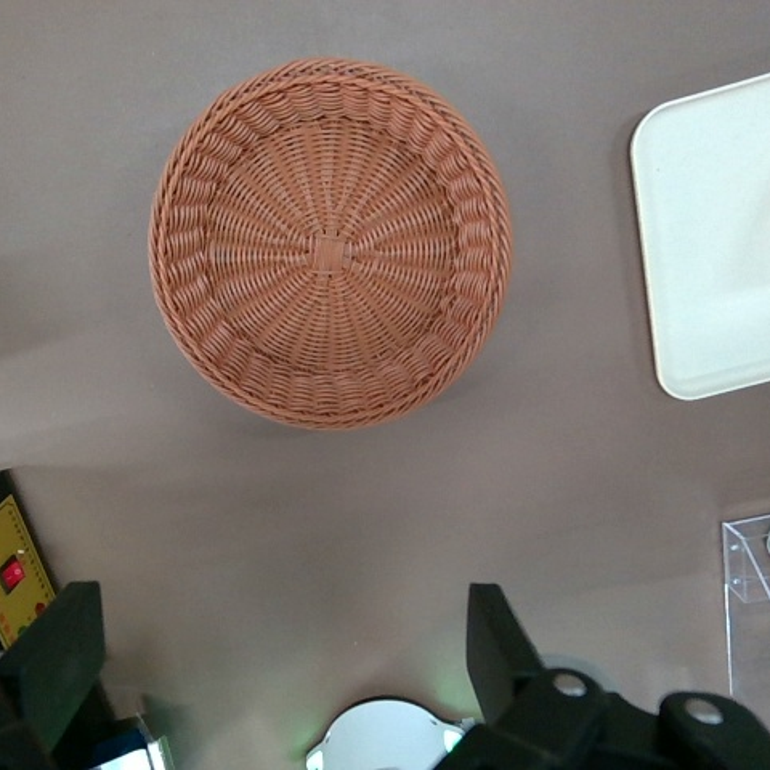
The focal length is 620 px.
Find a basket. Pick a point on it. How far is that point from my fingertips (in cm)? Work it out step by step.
Where the fingertips would meet: at (290, 592), depth ≈ 16.3 cm
Basket: at (329, 223), depth ≈ 53.4 cm
Ahead = object depth - fingertip depth = 53.4 - 16.3 = 37.1 cm
Right of the fingertips ≈ 0.6 cm
Down from the fingertips ≈ -19.8 cm
Total distance = sqrt(ahead^2 + right^2 + down^2) = sqrt(37.1^2 + 0.6^2 + (-19.8)^2) = 42.1 cm
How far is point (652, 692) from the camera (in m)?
0.702
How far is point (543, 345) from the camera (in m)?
0.580
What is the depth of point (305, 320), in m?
0.561
